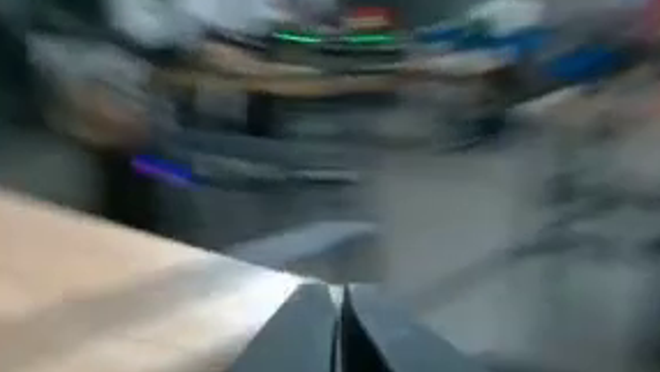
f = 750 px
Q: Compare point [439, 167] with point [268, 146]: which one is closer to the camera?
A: Point [268, 146]
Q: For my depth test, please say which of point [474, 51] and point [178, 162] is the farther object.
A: Point [474, 51]
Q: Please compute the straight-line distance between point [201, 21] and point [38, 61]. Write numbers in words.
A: Ninety-seven centimetres
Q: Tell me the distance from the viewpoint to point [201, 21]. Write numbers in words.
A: Four hundred forty-six centimetres
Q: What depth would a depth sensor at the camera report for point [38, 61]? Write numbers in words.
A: Four hundred twelve centimetres
